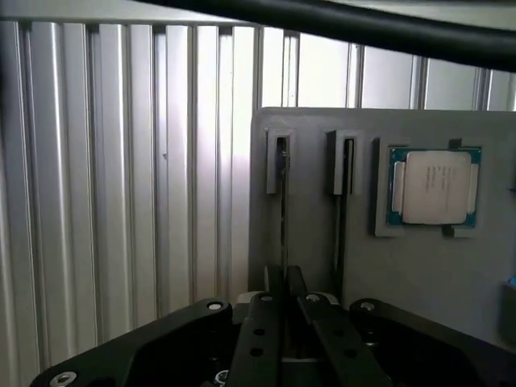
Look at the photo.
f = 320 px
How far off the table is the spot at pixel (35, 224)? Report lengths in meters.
0.000 m

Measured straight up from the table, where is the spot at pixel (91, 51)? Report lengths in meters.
0.000 m

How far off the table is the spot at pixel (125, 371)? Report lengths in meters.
0.130 m

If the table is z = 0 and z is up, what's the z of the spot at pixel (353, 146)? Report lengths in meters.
0.025 m

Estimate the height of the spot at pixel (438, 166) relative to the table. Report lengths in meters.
0.015 m

